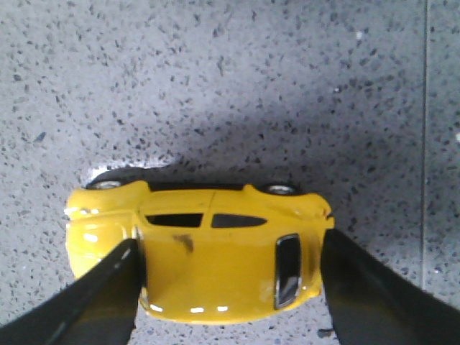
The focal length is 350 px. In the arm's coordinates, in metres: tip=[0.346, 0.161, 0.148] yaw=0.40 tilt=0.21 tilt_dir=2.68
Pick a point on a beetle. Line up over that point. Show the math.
Beetle: at (216, 269)
Spot straight below the gripper: (236, 261)
Gap right in the picture: about -0.006 m
Gap up in the picture: about 0.001 m
Picture right, in the arm's axes = (cos(yaw), sin(yaw)) = (cos(0.40), sin(0.40)) = (0.921, 0.389)
Picture up, in the arm's axes = (-sin(yaw), cos(yaw)) = (-0.389, 0.921)
Move = gap right * picture right + gap up * picture up = -0.006 * (0.921, 0.389) + 0.001 * (-0.389, 0.921) = (-0.006, -0.001) m
New position = tip + move = (0.346, 0.161) + (-0.006, -0.001) = (0.340, 0.160) m
Length of the move = sqrt((-0.006)^2 + (-0.001)^2) = 0.006 m
Lined up already (within 0.02 m)? 0.006 < 0.02, so yes
